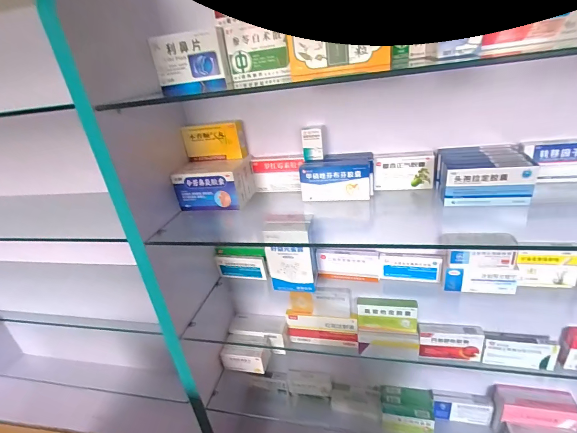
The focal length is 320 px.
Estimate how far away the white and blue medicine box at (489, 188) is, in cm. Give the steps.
Edge pixels: (440, 185), (535, 185)
True size ~ 15.1 cm
Size in the image = 535 - 440 = 95 px
Depth = focal length * true size / size in the image = 320 * 15.1 / 95 = 50.9 cm
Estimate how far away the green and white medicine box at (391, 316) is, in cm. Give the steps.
Edge pixels: (356, 313), (417, 317)
True size ~ 15.0 cm
Size in the image = sqrt((417 - 356)**2 + (317 - 313)**2) = 61 px
Depth = focal length * true size / size in the image = 320 * 15.0 / 61 = 78.7 cm
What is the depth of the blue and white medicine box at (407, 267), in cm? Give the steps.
Edge pixels: (380, 265), (441, 268)
True size ~ 13.8 cm
Size in the image = sqrt((441 - 380)**2 + (268 - 265)**2) = 61 px
Depth = focal length * true size / size in the image = 320 * 13.8 / 61 = 72.4 cm
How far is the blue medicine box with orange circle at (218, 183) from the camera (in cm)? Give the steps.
Edge pixels: (173, 188), (255, 182)
True size ~ 17.3 cm
Size in the image = sqrt((255 - 173)**2 + (188 - 182)**2) = 82 px
Depth = focal length * true size / size in the image = 320 * 17.3 / 82 = 67.5 cm
